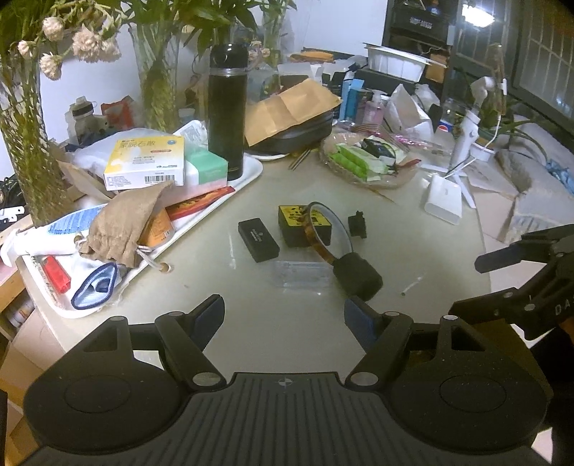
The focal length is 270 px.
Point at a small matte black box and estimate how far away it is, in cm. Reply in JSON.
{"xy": [255, 237], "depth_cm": 33.9}
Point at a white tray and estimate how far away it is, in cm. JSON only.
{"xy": [60, 303], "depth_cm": 21.9}
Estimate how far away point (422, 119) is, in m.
0.622
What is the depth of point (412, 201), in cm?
47.6
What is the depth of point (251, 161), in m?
0.499
